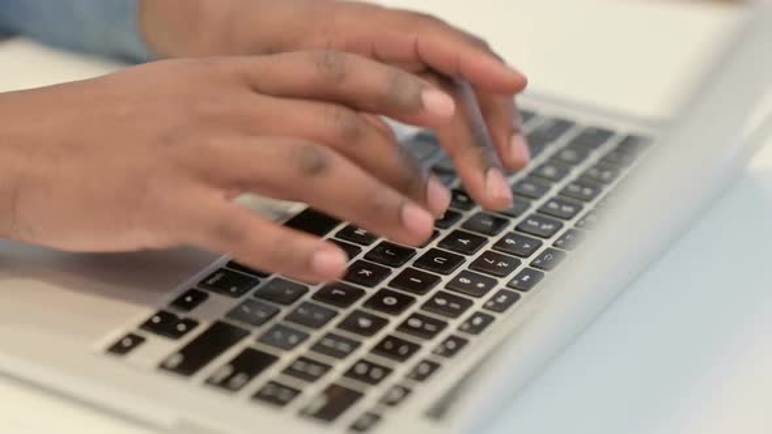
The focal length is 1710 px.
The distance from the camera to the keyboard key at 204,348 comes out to 745 mm.
